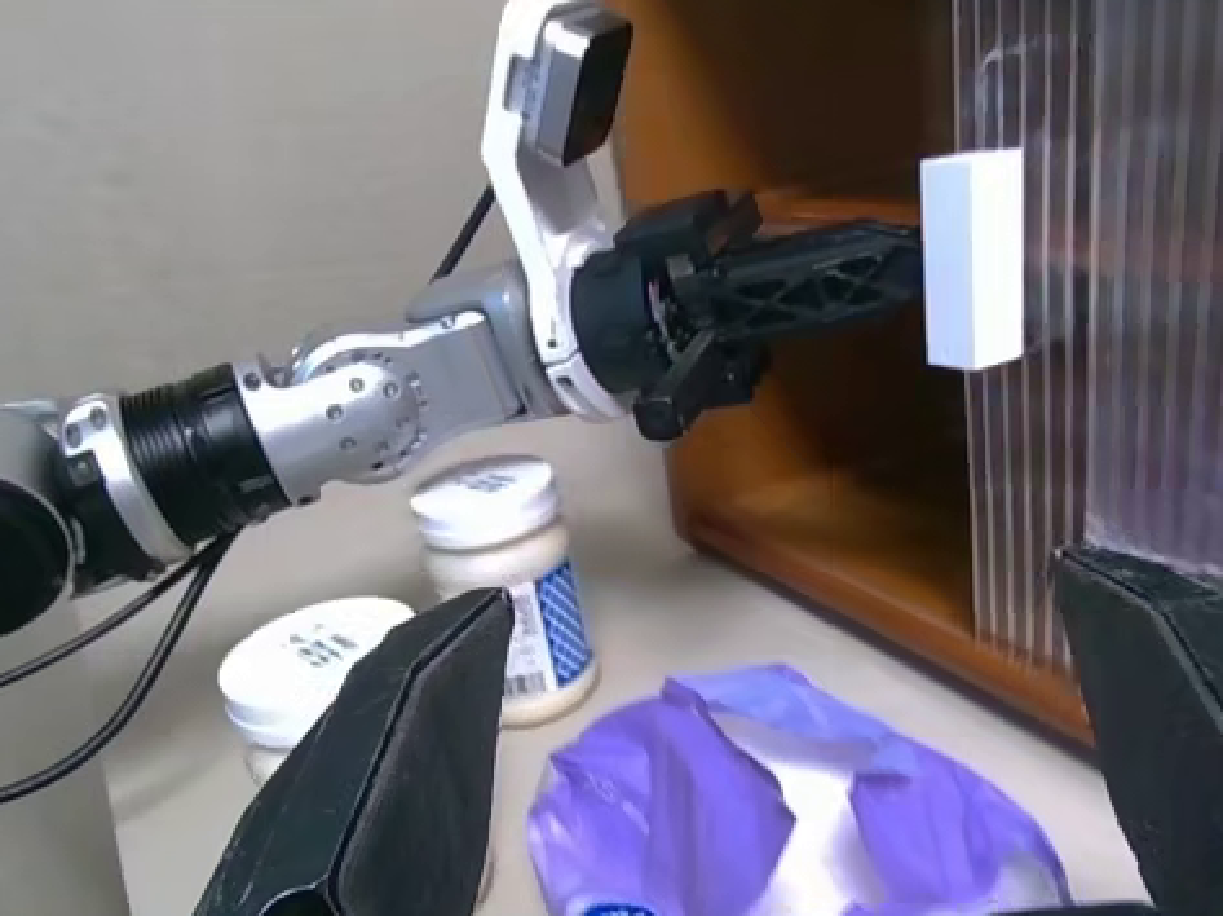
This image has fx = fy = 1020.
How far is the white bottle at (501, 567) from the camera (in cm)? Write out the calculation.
Physical span ~ 9.3 cm
Opposite edges: (476, 464), (540, 720)
Span in the image = sqrt((540 - 476)**2 + (720 - 464)**2) = 264 px
Depth = focal length * physical span / span in the image = 1020 * 9.3 / 264 = 35.9 cm
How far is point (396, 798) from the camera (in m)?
0.076
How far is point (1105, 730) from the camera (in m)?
0.097
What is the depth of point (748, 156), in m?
0.430
